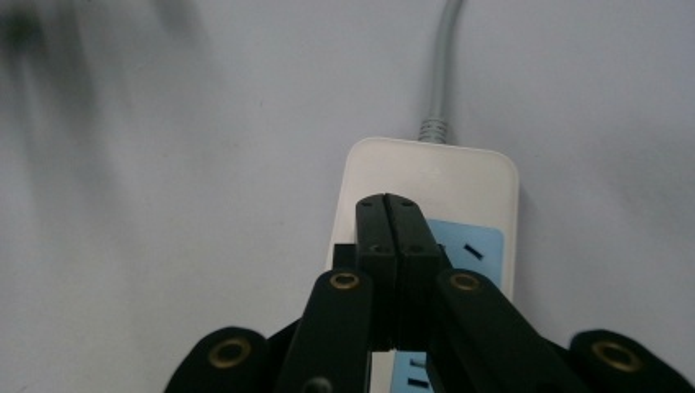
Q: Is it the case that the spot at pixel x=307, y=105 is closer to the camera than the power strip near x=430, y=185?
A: No.
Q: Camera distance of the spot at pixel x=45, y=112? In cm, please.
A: 21.4cm.
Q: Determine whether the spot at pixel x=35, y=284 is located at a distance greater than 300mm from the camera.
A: No.
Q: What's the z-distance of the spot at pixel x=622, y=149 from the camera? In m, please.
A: 0.169m.
